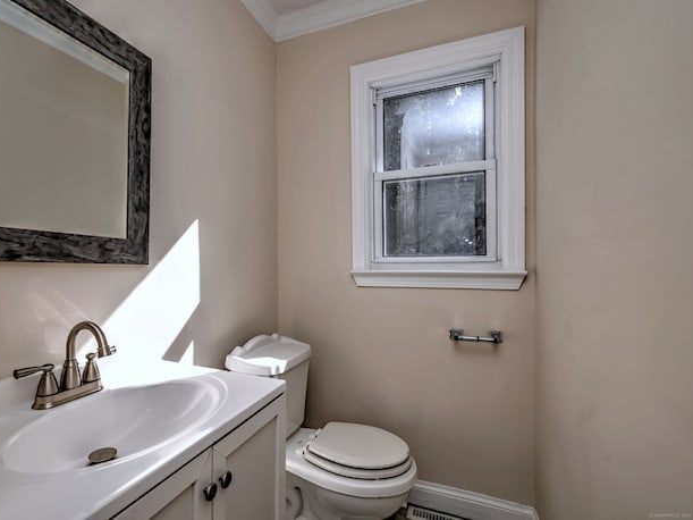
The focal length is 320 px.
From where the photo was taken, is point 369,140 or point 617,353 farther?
point 369,140

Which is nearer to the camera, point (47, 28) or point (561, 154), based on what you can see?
point (47, 28)

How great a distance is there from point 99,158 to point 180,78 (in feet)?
1.56

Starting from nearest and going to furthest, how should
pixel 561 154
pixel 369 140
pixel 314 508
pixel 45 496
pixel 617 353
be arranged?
pixel 45 496
pixel 617 353
pixel 561 154
pixel 314 508
pixel 369 140

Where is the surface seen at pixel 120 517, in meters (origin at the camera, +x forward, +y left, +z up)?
(0.44, 0.32, -0.36)

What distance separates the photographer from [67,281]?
804mm

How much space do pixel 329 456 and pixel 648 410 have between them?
100 cm

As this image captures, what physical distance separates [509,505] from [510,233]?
3.88 ft

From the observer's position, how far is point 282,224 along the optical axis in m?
1.75

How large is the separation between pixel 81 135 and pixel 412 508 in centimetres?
191

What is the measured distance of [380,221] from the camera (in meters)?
1.64

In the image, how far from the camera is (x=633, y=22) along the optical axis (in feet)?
1.95

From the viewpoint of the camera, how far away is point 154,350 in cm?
104

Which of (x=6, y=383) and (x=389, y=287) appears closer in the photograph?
(x=6, y=383)

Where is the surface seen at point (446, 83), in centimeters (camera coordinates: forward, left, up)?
(153, -48, 85)

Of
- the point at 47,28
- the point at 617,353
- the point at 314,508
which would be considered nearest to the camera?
the point at 617,353

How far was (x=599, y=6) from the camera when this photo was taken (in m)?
0.74

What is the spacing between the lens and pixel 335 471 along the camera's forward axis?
116cm

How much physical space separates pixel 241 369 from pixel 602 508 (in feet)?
3.68

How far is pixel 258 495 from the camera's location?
758 millimetres

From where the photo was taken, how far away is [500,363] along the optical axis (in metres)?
1.38

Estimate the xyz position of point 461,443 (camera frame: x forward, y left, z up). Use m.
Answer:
(1.45, -0.53, -0.84)

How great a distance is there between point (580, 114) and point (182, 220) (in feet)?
4.26
